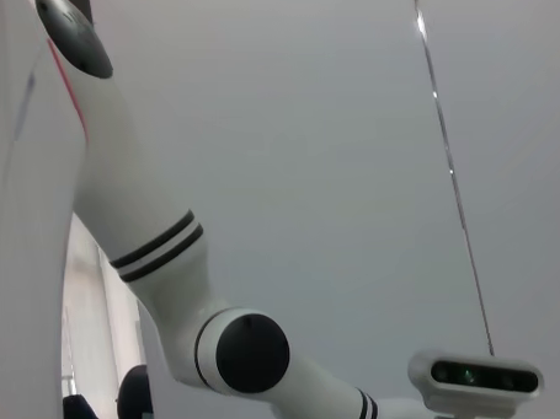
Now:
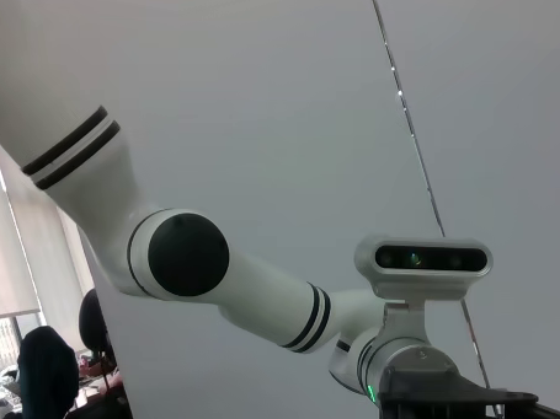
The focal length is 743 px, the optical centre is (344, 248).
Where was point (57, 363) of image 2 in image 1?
out of view
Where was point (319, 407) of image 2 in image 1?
out of view
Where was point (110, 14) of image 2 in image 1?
[188, 108]
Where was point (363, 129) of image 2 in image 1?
[418, 232]
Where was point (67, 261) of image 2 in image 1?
[105, 330]
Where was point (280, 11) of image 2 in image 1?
[347, 116]
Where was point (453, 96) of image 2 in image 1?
[509, 207]
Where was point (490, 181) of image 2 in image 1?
[541, 292]
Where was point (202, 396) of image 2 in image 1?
out of view
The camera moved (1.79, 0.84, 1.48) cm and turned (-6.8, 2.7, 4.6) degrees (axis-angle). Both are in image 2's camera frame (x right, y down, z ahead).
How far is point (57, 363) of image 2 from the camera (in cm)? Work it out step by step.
Match in image 1: out of view, so can't triangulate
Estimated depth ≈ 404.5 cm
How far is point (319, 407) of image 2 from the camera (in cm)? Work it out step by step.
Match in image 1: out of view, so can't triangulate
Estimated depth ≈ 85.9 cm
